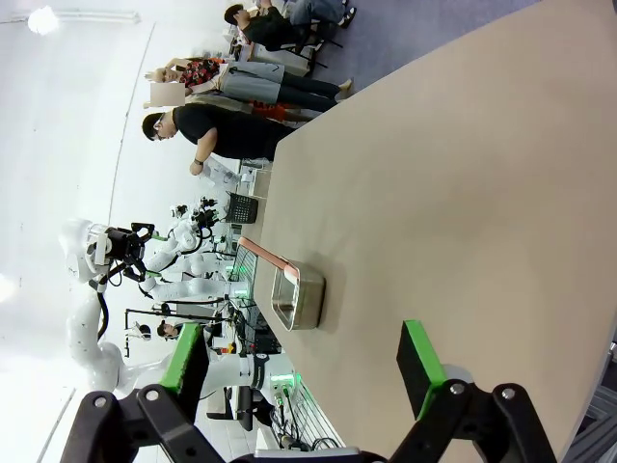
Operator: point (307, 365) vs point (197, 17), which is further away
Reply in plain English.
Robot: It's point (197, 17).
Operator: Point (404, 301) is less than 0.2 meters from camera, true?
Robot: no
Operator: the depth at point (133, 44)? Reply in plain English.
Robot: Roughly 3.81 meters from the viewpoint.
